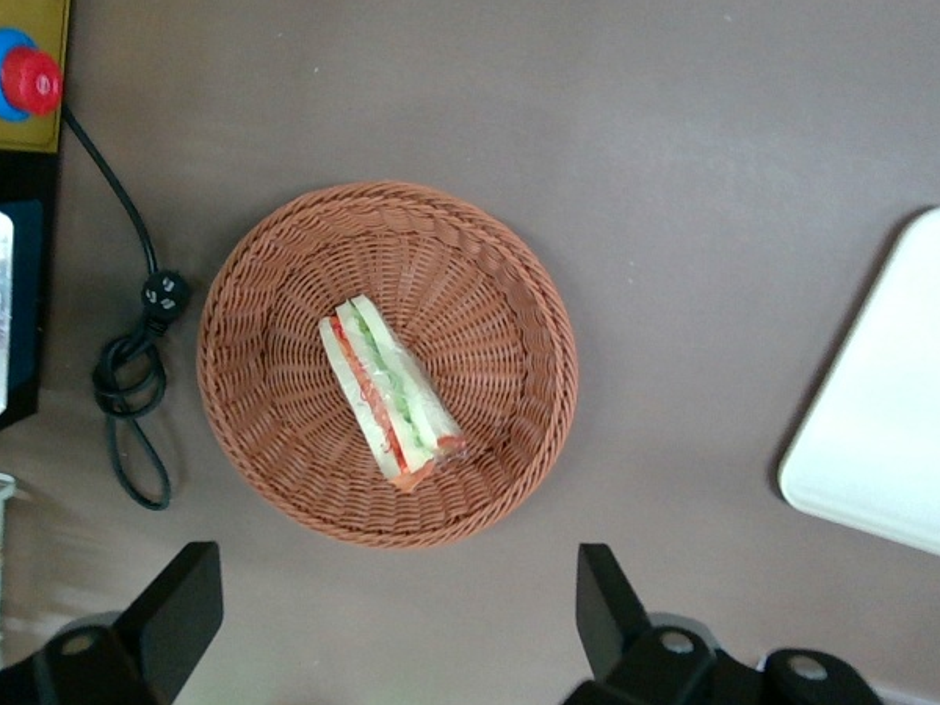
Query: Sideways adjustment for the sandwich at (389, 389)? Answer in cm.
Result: left by 2.8 cm
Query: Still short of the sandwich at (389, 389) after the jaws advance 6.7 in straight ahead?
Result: yes
